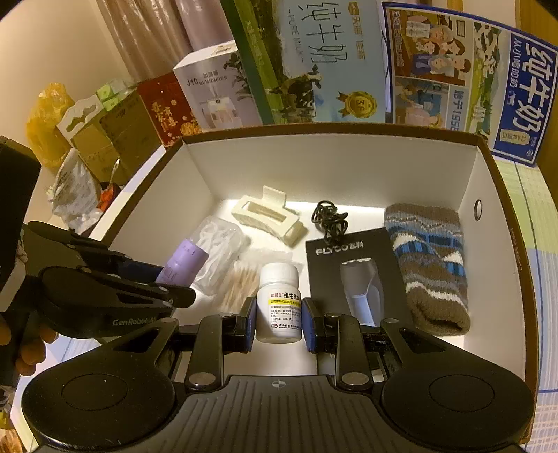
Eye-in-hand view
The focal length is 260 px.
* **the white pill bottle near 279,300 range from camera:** 13.3cm.
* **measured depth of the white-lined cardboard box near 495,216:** 15.4cm.
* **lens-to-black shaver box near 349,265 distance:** 21.7cm.
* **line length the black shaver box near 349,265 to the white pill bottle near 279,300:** 10.4cm.
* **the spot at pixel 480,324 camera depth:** 15.9cm.
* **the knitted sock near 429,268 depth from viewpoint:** 19.6cm.
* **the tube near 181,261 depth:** 21.7cm.
